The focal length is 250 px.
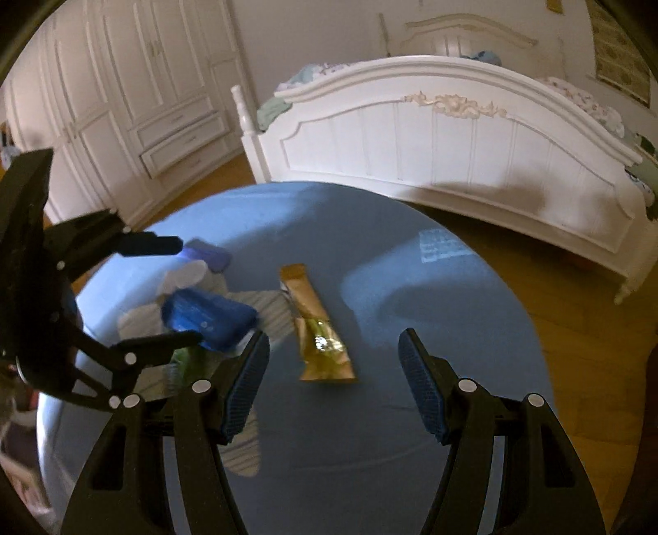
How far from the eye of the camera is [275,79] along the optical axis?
2.045 metres

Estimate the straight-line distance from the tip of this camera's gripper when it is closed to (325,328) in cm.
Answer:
3.5

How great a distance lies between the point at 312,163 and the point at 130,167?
1554 mm

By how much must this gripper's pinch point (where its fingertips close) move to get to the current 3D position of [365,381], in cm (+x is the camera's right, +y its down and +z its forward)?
(2.0, 2.8, 1.5)

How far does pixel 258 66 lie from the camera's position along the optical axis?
187.6 centimetres

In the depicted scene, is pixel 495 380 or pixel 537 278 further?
pixel 537 278

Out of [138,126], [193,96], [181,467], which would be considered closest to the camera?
[181,467]

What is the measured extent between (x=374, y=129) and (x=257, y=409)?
89.3 cm

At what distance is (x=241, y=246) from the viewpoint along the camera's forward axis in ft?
0.837

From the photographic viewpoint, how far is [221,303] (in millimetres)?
177

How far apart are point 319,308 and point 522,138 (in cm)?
78.3

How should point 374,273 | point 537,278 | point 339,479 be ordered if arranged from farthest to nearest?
point 537,278, point 374,273, point 339,479

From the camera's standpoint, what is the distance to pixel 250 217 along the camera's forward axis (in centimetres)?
28.7

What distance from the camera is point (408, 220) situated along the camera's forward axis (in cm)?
22.9

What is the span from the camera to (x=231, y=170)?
6.449ft

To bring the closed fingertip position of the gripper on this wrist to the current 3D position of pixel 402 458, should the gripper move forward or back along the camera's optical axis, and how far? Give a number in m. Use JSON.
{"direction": "back", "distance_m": 0.021}

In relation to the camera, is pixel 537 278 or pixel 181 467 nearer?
pixel 181 467

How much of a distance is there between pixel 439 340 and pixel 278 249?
0.537 feet

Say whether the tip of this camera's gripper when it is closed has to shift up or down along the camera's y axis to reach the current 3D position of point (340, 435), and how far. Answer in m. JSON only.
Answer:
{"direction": "down", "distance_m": 0.055}

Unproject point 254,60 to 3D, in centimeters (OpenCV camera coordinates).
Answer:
(-76.1, -214.8, 181.5)

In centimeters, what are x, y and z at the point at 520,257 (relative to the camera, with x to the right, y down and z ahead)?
(77.8, -6.7, 83.0)

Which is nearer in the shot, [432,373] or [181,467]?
[181,467]

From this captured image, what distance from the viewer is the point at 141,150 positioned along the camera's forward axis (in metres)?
1.413

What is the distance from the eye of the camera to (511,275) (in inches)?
31.29

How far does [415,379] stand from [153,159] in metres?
2.275

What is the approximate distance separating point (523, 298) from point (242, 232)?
0.931m

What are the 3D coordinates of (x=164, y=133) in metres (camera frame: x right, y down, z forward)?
(-1.348, -1.144, 1.520)
